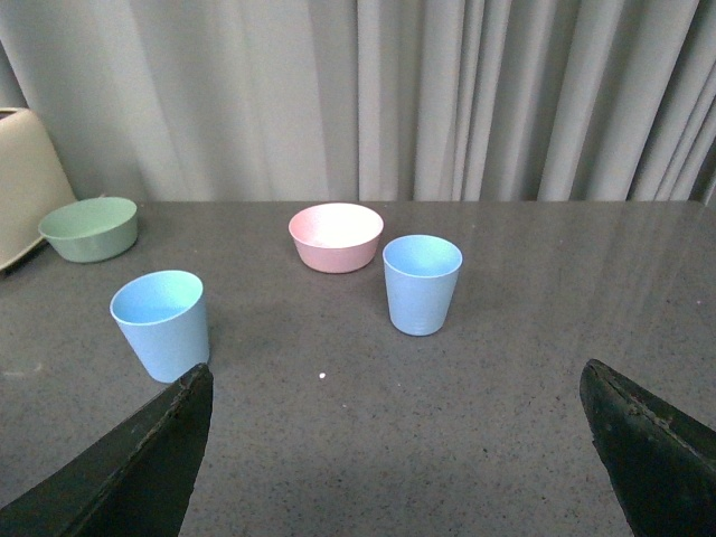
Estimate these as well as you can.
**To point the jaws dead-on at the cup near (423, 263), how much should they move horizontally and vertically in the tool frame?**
right: 6.0 cm and down: 16.0 cm

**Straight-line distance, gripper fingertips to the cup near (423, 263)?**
38.4 cm

